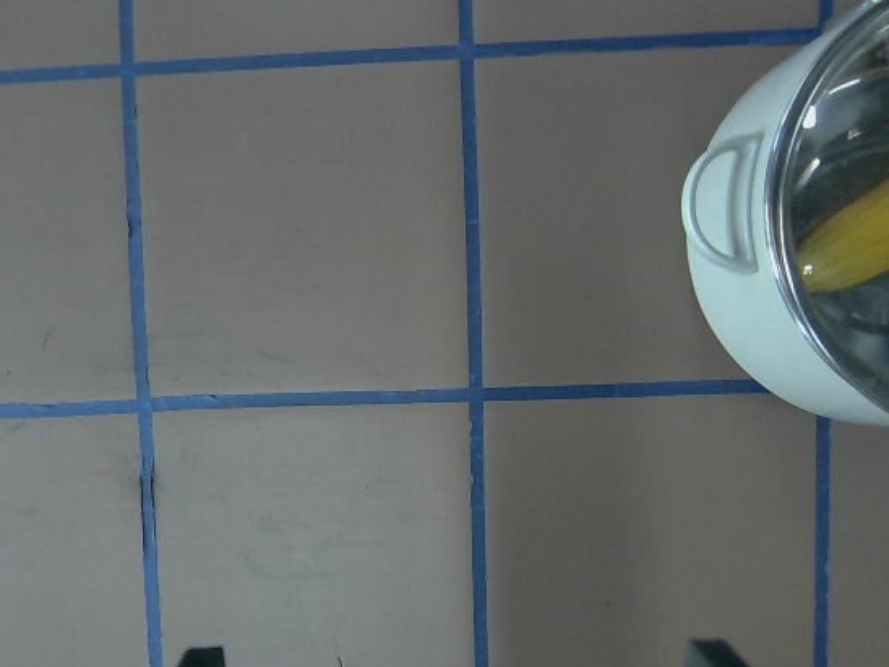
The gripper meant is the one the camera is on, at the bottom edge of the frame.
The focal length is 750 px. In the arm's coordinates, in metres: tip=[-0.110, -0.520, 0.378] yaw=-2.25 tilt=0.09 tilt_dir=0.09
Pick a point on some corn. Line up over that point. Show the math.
Corn: pixel (860, 242)
Spot straight below the gripper: (439, 450)
Offset right in the image ~ 0.242 m
Offset up in the image ~ 0.130 m
Image right, in the arm's axes = (cos(yaw), sin(yaw)) = (cos(-2.25), sin(-2.25)) = (-0.628, -0.778)
Image up, in the arm's axes = (-sin(yaw), cos(yaw)) = (0.778, -0.628)
Move = offset right * image right + offset up * image up = 0.242 * (-0.628, -0.778) + 0.130 * (0.778, -0.628) = (-0.051, -0.270) m
Target = tip + move = (-0.110, -0.520) + (-0.051, -0.270) = (-0.161, -0.790) m
Length of the move = sqrt((-0.051)**2 + (-0.270)**2) = 0.275 m
Lined up already (within 0.02 m)? 0.275 >= 0.02, so no
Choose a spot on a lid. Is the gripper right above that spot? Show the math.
Lid: pixel (837, 198)
Spot straight below the gripper: (439, 450)
Offset right in the image ~ 0.250 m
Offset up in the image ~ 0.163 m
Image right, in the arm's axes = (cos(yaw), sin(yaw)) = (cos(-2.25), sin(-2.25)) = (-0.628, -0.778)
Image up, in the arm's axes = (-sin(yaw), cos(yaw)) = (0.778, -0.628)
Move = offset right * image right + offset up * image up = 0.250 * (-0.628, -0.778) + 0.163 * (0.778, -0.628) = (-0.030, -0.297) m
Target = tip + move = (-0.110, -0.520) + (-0.030, -0.297) = (-0.140, -0.817) m
Length of the move = sqrt((-0.030)**2 + (-0.297)**2) = 0.299 m
Lined up (within 0.02 m)? 0.299 >= 0.02, so no
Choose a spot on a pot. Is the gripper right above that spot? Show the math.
Pot: pixel (831, 271)
Spot straight below the gripper: (439, 450)
Offset right in the image ~ 0.226 m
Offset up in the image ~ 0.113 m
Image right, in the arm's axes = (cos(yaw), sin(yaw)) = (cos(-2.25), sin(-2.25)) = (-0.628, -0.778)
Image up, in the arm's axes = (-sin(yaw), cos(yaw)) = (0.778, -0.628)
Move = offset right * image right + offset up * image up = 0.226 * (-0.628, -0.778) + 0.113 * (0.778, -0.628) = (-0.054, -0.247) m
Target = tip + move = (-0.110, -0.520) + (-0.054, -0.247) = (-0.164, -0.767) m
Length of the move = sqrt((-0.054)**2 + (-0.247)**2) = 0.253 m
Lined up (within 0.02 m)? 0.253 >= 0.02, so no
